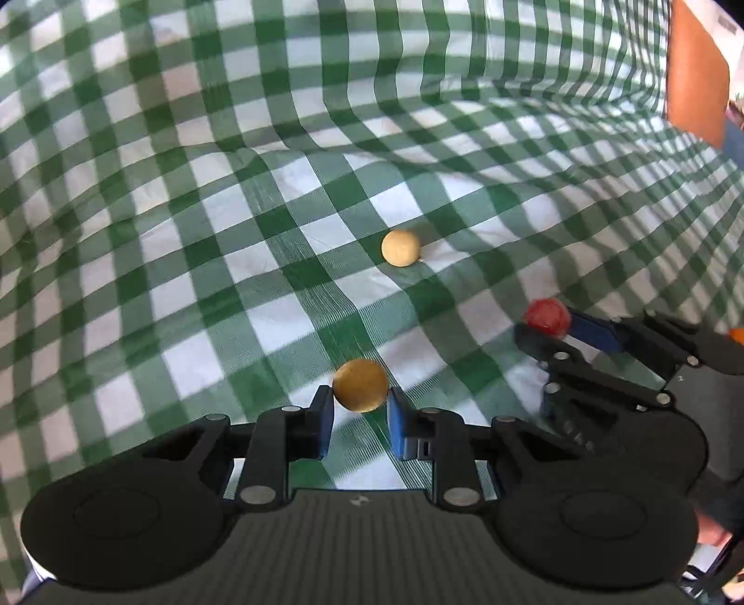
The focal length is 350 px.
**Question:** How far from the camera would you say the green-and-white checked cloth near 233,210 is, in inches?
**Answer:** 10.0 inches

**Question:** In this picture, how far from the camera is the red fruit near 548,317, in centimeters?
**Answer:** 18.6 centimeters

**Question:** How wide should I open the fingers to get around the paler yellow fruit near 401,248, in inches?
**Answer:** 1.1 inches

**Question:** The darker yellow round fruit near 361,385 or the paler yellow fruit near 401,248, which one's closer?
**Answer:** The darker yellow round fruit

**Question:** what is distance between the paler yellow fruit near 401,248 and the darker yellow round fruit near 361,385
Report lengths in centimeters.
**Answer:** 11.5 centimeters

